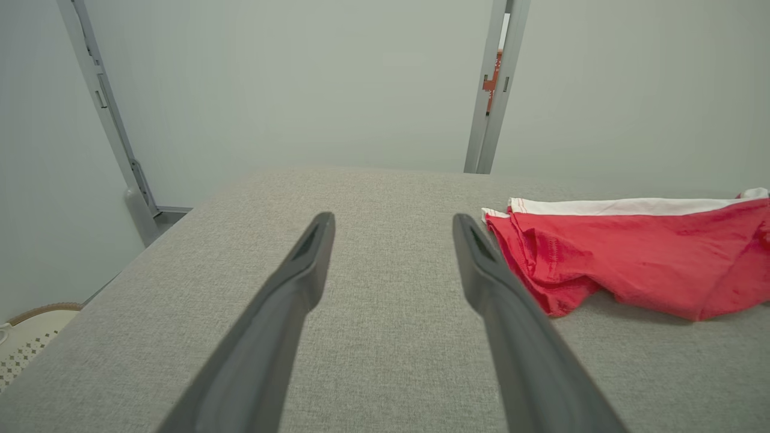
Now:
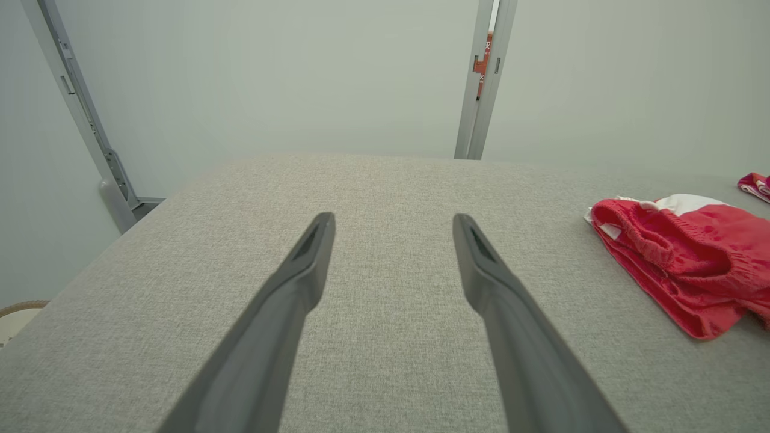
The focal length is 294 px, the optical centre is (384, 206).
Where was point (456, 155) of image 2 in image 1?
[465, 169]
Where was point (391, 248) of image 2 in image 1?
[409, 255]
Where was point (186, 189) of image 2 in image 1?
[214, 199]
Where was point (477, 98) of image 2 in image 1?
[487, 114]
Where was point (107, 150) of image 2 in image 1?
[132, 160]
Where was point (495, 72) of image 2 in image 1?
[504, 90]
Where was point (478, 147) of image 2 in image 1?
[487, 162]
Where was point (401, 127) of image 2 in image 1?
[413, 142]
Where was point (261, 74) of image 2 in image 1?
[281, 91]
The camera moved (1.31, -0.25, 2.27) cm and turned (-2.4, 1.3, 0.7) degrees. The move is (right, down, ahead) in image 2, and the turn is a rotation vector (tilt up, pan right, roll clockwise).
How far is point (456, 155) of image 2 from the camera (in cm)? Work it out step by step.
Match in image 1: (465, 169)
Lens distortion: small
With the camera's turn undone = (465, 169) rotated by (2.4, -1.3, -0.7) degrees = (458, 156)
Parallax in x = 458 − 456 = 2 px, too small to triangulate
Depth by eye ≈ 80.3 cm
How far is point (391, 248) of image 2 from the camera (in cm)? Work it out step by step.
Match in image 1: (409, 255)
Lens distortion: small
With the camera's turn undone = (409, 255) rotated by (2.4, -1.3, -0.7) degrees = (403, 242)
Parallax in x = 403 − 391 = 12 px
Pixels from centre = 403 − 384 = 19 px
Depth = (focal length × move right − pixels from centre × move ahead) ÷ parallax = (294 × 1.31 − 19 × 2.27) ÷ 12 = (385.14 − 43.13) ÷ 12 = 342.01 ÷ 12 = 28.5 cm
